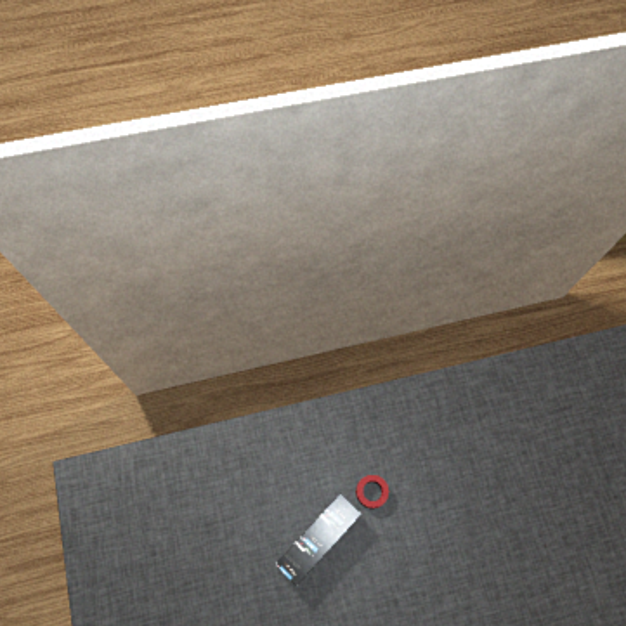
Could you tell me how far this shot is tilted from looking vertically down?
22 degrees
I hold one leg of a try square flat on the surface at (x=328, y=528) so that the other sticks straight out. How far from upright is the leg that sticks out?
0 degrees
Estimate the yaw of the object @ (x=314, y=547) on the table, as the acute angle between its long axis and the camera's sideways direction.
46 degrees
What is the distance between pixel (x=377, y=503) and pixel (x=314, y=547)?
12.1 cm
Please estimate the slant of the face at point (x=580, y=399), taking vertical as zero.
90 degrees
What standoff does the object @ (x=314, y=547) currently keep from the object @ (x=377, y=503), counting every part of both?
1.4 cm
